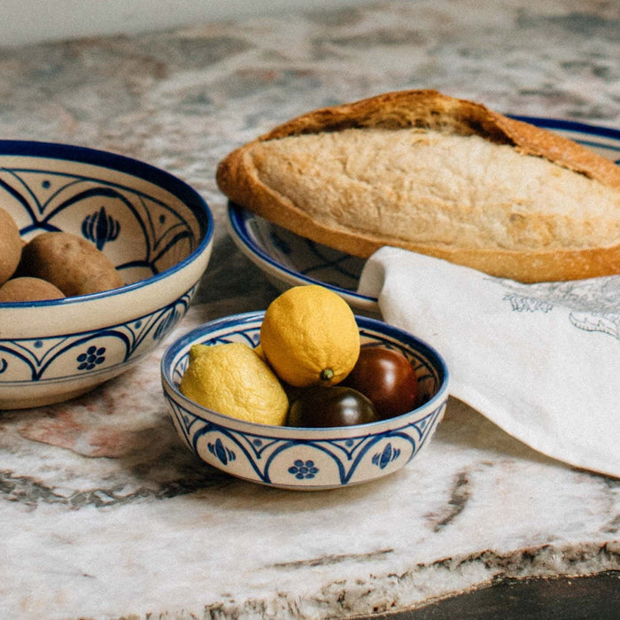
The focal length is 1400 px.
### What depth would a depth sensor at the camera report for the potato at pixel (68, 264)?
93 cm

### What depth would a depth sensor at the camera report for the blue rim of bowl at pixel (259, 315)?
91 cm

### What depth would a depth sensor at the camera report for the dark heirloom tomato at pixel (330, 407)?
80 cm

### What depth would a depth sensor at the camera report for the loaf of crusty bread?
103 cm

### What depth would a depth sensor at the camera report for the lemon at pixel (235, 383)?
81 cm

